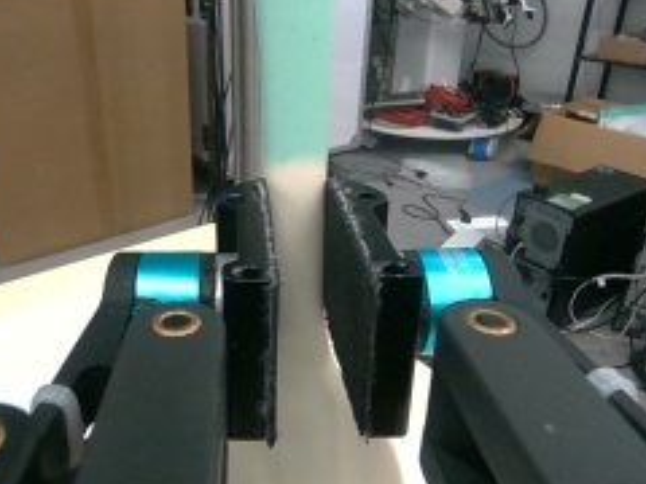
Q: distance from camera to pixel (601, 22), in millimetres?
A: Approximately 2986 millimetres.
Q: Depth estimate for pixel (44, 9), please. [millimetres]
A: 1630 millimetres.
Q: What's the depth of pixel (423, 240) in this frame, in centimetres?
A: About 213.7 centimetres from the camera.
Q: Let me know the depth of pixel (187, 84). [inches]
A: Maybe 80.5 inches.
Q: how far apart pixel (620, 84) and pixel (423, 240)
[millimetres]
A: Roughly 1567 millimetres in a straight line.
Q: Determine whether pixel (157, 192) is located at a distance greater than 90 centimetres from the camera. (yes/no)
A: Yes
